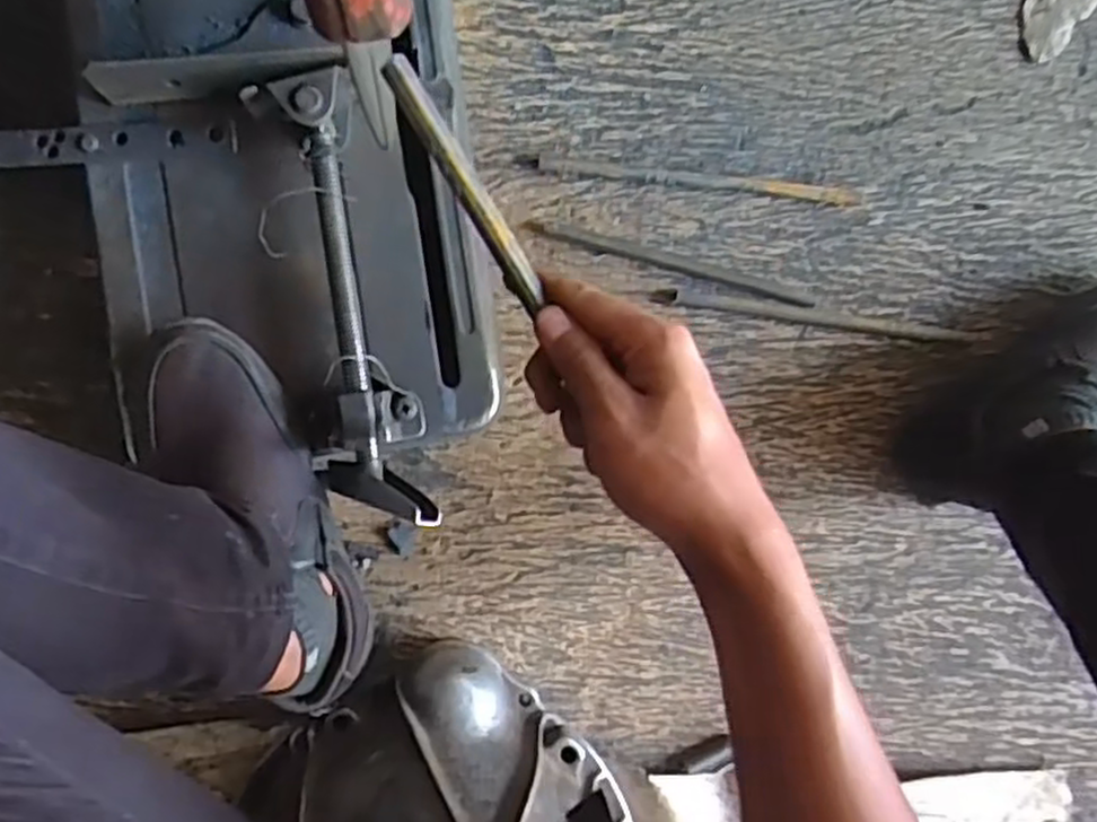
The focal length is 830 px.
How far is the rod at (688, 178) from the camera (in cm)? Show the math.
Endpoints: (515, 161), (861, 200)
Real size ≈ 27.2 cm
Size in the image = √((861 - 515)² + (200 - 161)²) = 348 px
Distance = focal length × real size / size in the image = 830 × 27.2 / 348 = 64.9 cm
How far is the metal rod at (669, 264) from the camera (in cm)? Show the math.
Endpoints: (523, 224), (815, 301)
Real size ≈ 23.6 cm
Size in the image = √((815 - 523)² + (301 - 224)²) = 302 px
Distance = focal length × real size / size in the image = 830 × 23.6 / 302 = 64.9 cm
